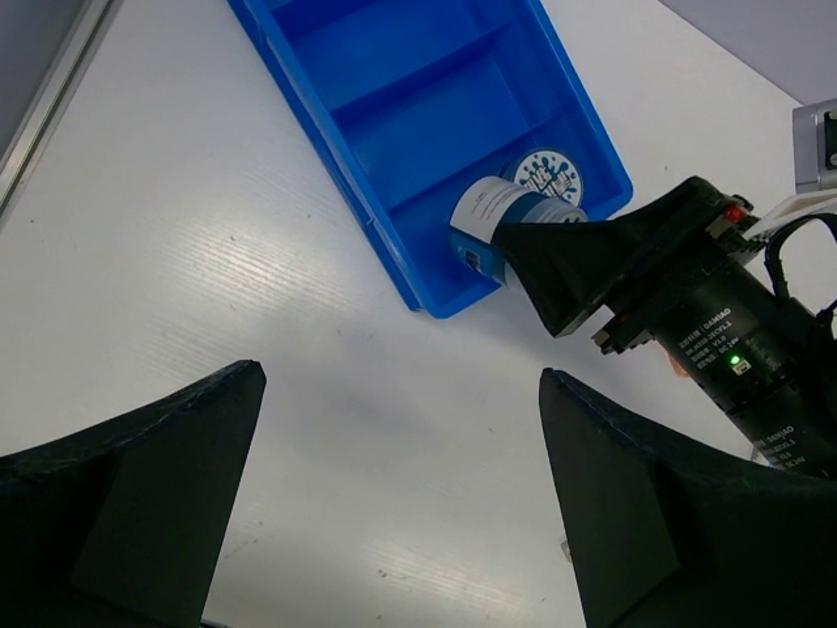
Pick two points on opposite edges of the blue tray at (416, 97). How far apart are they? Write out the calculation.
Physical size: about 20.4 cm
Opposite edges: (327, 166), (553, 32)
Size in the image = sqrt((553 - 327)^2 + (166 - 32)^2) = 263 px
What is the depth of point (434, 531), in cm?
46.8
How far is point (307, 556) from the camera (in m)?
0.442
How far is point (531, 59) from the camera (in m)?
0.419
